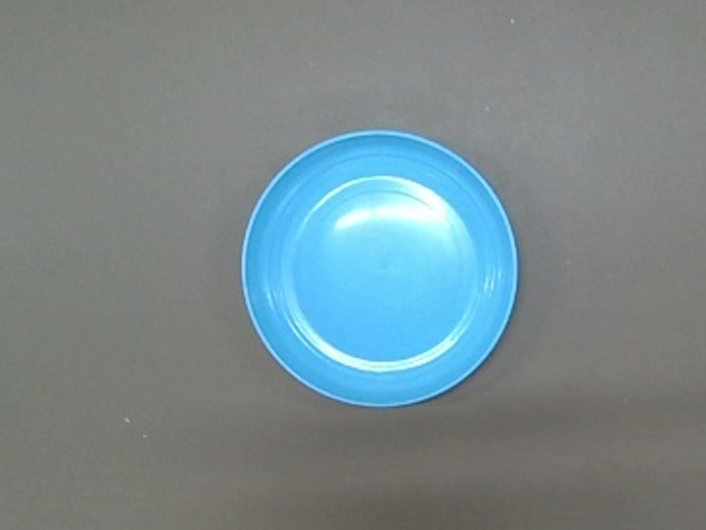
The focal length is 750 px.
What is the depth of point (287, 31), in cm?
55.1
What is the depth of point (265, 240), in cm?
54.5
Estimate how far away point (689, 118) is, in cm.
55.1
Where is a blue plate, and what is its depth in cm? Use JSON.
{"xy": [380, 244], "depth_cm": 55.5}
